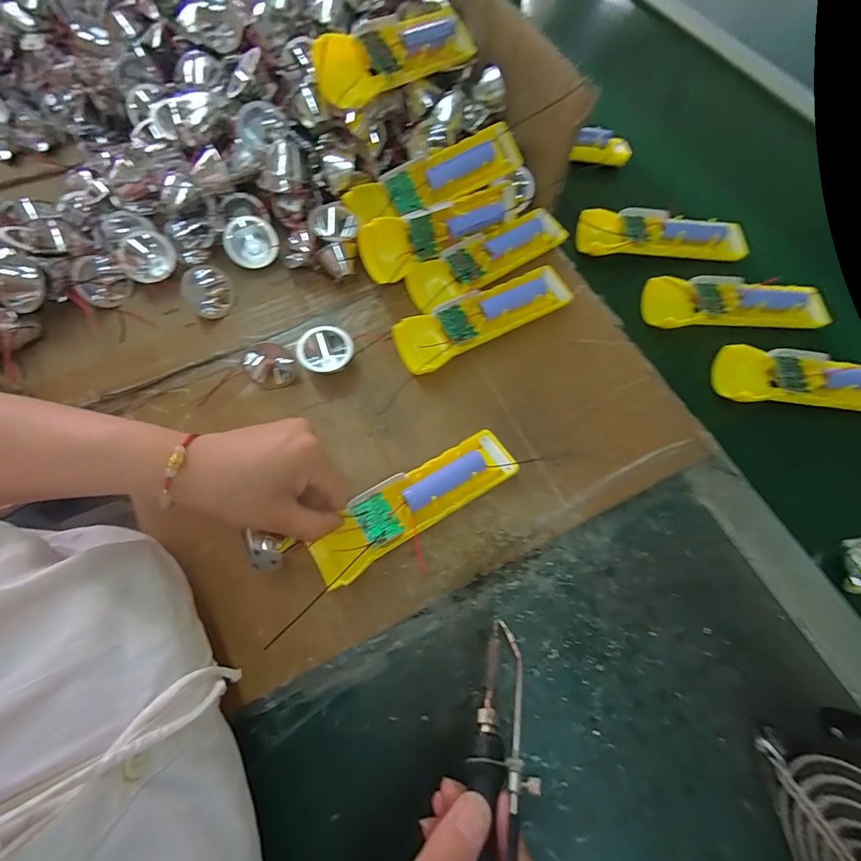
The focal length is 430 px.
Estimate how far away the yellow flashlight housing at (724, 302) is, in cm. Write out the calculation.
Edge pixels: (639, 304), (825, 304)
Actual size ≈ 17.0 cm
Apparent size = 825 − 639 = 186 px
Depth = focal length × actual size / apparent size = 430 × 17.0 / 186 = 39.3 cm
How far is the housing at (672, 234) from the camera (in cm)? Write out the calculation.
Edge pixels: (574, 232), (746, 239)
Actual size ≈ 17.2 cm
Apparent size = √((746 − 574)² + (239 − 232)²) = 172 px
Depth = focal length × actual size / apparent size = 430 × 17.2 / 172 = 43.0 cm
